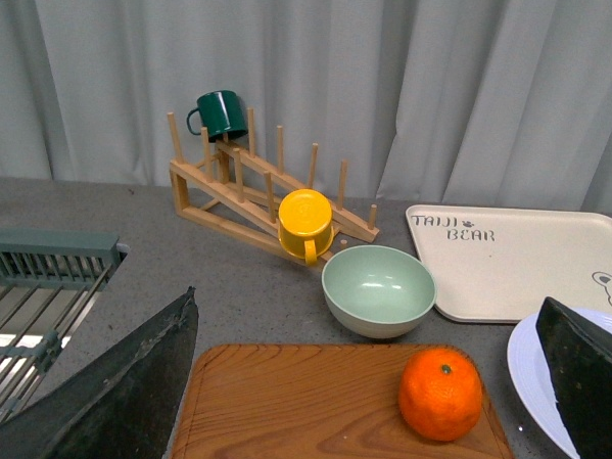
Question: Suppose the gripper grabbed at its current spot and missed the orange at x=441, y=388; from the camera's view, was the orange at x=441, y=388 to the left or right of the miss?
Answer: right

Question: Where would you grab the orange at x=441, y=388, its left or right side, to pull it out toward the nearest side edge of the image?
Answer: right

